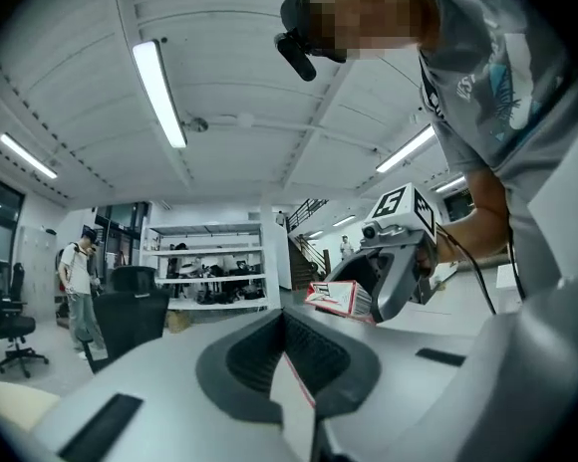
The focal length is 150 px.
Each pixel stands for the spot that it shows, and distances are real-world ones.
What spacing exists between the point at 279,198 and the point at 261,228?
100.7 cm

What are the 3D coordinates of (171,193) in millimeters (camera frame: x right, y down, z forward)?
(-2430, -793, 2590)

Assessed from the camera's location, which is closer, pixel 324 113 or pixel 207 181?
pixel 324 113

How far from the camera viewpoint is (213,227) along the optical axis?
2.31m

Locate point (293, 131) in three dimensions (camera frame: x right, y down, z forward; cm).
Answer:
(7.2, -141.3, 191.4)

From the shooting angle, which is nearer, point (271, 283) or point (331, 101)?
point (331, 101)

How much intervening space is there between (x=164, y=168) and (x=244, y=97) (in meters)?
1.96

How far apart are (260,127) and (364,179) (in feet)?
8.67

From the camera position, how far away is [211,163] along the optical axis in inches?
90.84

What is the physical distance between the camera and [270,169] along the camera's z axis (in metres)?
2.73

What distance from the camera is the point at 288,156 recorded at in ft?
7.96

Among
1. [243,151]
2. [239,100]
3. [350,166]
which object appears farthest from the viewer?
[350,166]

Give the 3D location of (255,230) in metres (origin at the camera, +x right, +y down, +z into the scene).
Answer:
(-0.622, -0.010, 2.749)

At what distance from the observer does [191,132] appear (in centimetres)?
161.7

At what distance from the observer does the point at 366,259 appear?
0.20m

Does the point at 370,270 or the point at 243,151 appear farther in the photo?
the point at 243,151

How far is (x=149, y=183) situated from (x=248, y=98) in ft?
8.90

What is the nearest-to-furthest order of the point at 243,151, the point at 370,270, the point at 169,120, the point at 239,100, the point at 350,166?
the point at 370,270 → the point at 169,120 → the point at 239,100 → the point at 243,151 → the point at 350,166

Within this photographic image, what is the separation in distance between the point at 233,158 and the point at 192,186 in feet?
3.71

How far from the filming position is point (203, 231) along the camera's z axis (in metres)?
2.48

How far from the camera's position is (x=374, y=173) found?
9.998 feet

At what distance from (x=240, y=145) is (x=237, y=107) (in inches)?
26.18

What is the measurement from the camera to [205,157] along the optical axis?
7.033 feet
